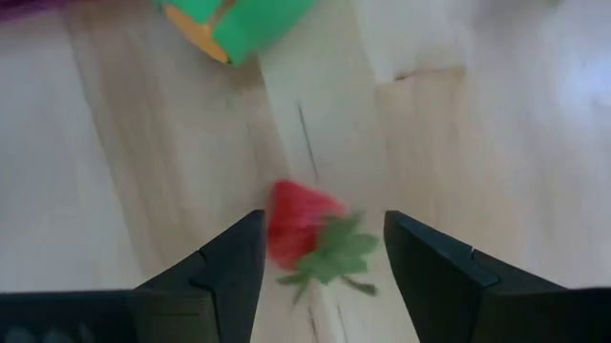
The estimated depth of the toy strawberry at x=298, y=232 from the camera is 13.1 cm.
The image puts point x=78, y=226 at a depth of 13.4 cm.
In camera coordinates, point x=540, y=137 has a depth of 14.0 cm.
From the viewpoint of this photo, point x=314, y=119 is 13.8 cm away.
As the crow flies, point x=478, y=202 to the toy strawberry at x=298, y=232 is 8.2 cm.
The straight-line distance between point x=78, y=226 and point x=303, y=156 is 10.2 cm.
